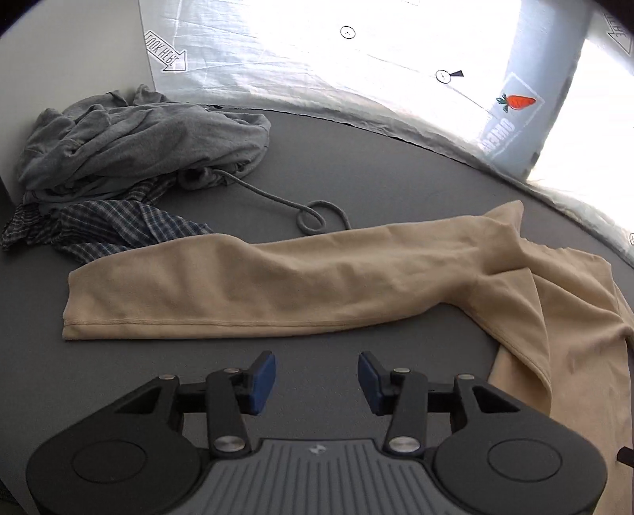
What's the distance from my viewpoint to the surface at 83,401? The camera is 17.2cm from the surface at 83,401.
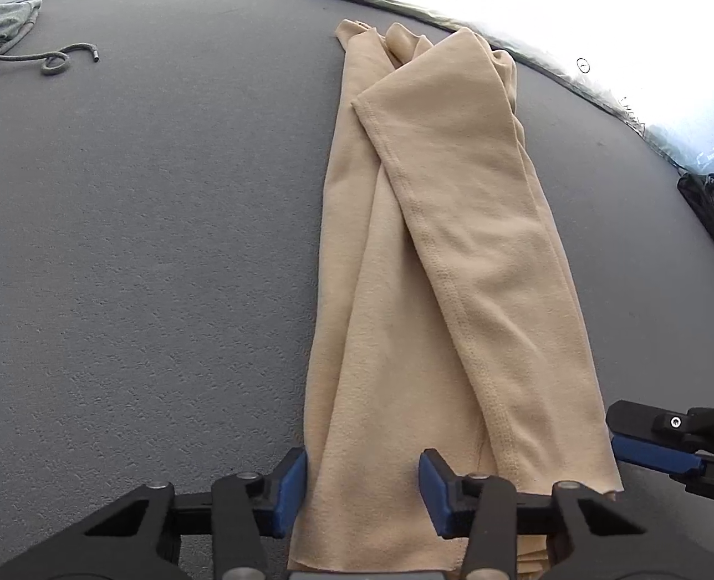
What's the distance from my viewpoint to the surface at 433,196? The camera is 23.1cm from the surface at 433,196.
